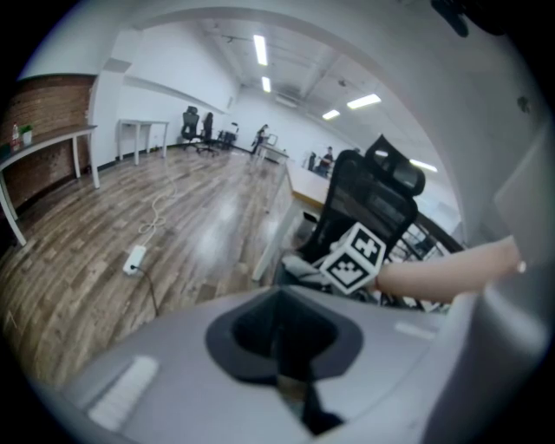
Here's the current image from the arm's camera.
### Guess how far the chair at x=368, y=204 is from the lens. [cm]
48.6 centimetres.

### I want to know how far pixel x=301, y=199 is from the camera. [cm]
54.5 centimetres.

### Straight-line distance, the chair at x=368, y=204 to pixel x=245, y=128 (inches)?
241.4 inches.

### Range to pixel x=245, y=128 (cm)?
478.5 centimetres.

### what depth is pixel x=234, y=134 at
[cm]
447.7 centimetres.

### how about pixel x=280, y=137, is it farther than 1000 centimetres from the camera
No.

